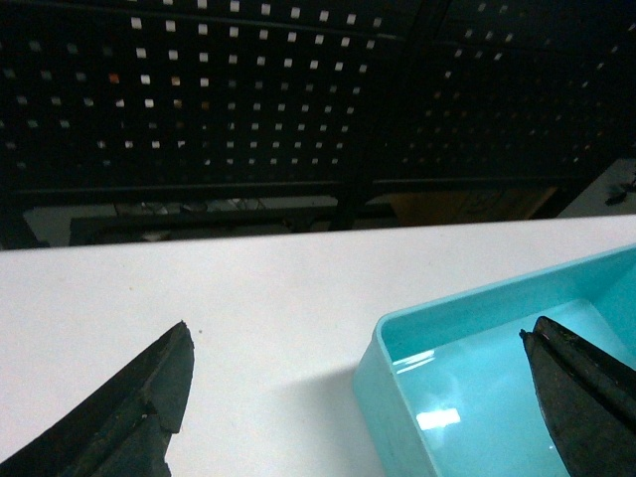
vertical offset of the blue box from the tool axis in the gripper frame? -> down by 0.211 meters
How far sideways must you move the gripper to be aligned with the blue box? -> right by 0.094 meters
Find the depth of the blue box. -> 0.347 meters
